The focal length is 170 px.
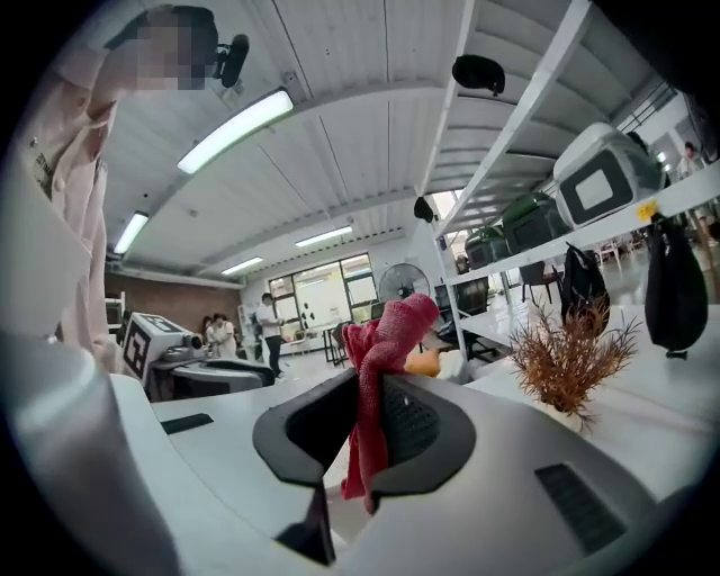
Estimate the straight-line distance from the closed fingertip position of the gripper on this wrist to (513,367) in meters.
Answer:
0.65

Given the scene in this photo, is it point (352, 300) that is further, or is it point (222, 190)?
point (352, 300)

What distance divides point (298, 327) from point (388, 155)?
4.39m

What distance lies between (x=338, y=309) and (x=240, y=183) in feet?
11.29

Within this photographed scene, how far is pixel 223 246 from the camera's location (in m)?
3.05

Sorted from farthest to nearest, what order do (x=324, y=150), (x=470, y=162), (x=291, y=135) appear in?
1. (x=324, y=150)
2. (x=291, y=135)
3. (x=470, y=162)

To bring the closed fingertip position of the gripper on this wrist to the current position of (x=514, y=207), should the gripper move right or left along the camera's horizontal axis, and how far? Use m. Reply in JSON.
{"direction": "right", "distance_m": 0.695}

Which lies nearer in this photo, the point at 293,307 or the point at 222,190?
the point at 222,190

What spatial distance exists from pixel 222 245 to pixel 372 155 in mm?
3548

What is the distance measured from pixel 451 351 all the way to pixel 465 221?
45.46 inches

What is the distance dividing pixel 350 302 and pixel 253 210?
3.04 meters

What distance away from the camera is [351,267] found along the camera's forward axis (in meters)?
4.51

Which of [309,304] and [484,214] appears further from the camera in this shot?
[309,304]

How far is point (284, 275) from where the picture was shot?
448.1cm

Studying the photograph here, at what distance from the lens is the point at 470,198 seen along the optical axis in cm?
80.4

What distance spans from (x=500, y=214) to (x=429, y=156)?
4.779ft

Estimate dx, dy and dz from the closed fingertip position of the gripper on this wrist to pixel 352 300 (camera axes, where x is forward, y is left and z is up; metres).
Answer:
(4.363, 0.416, -0.314)

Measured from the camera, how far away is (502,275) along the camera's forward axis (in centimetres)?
136.5

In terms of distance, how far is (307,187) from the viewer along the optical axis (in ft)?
7.58

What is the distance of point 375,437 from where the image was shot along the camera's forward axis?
0.277 ft

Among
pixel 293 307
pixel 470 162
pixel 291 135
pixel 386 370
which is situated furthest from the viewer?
pixel 293 307

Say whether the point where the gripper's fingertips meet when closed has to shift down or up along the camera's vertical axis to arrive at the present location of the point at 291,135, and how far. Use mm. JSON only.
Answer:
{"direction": "up", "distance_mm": 1714}

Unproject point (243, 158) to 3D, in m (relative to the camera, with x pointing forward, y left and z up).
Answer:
(1.426, 1.461, 1.510)

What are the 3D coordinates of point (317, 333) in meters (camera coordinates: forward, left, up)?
(4.321, 1.350, -1.235)

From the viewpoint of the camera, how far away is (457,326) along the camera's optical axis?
1.39 metres

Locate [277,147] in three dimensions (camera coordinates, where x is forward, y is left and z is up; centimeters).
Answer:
(148.3, 104.8, 160.0)

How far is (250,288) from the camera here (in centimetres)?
451.3
